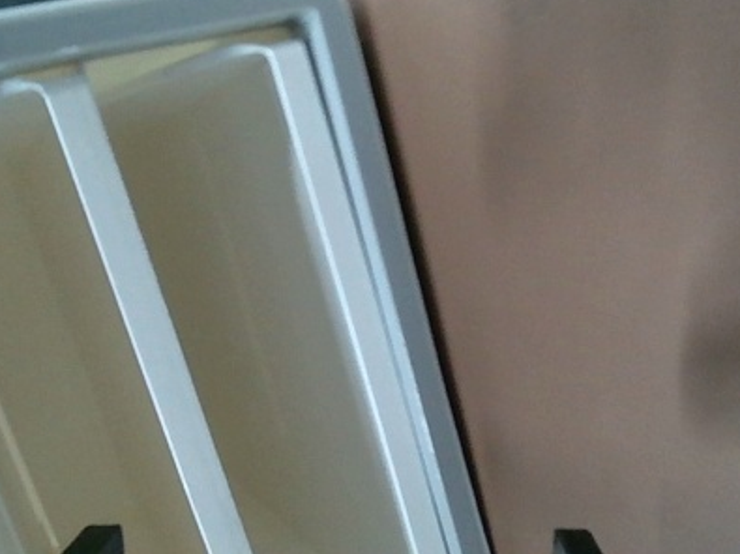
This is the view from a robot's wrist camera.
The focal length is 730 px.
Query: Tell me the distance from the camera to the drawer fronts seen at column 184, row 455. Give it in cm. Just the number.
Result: 20.2
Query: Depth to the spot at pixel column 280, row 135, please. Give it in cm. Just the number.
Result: 23.7
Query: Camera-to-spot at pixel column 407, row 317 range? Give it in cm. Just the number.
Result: 24.7
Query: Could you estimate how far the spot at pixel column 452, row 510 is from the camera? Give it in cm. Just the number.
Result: 25.4
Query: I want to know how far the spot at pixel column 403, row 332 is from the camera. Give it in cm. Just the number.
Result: 24.5
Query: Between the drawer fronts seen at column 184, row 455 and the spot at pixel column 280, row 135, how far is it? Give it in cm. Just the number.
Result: 10.4
